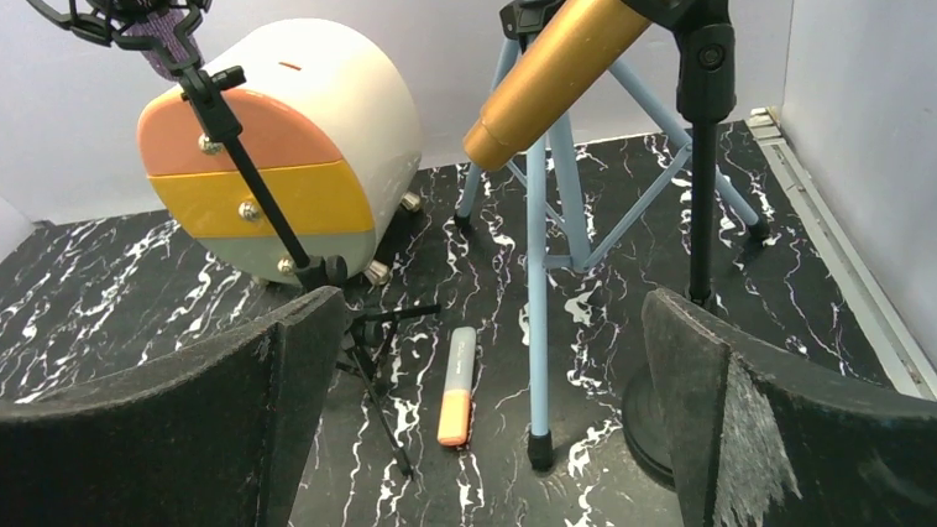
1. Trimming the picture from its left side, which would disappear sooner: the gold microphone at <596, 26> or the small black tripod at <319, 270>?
the small black tripod
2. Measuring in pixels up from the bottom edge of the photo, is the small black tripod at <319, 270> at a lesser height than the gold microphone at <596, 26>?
yes
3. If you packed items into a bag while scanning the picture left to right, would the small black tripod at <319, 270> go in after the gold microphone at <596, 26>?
no
